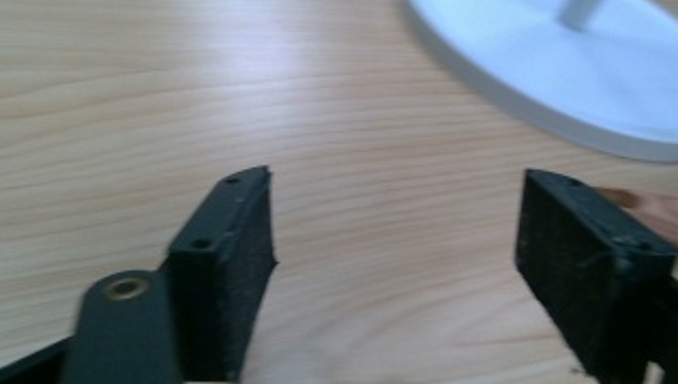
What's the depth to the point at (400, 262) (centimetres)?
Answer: 14.9 centimetres.
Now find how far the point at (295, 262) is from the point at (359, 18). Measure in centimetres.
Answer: 15.4 centimetres.
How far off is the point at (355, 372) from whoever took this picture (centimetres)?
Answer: 12.3 centimetres.
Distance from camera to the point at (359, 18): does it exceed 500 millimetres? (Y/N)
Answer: N.
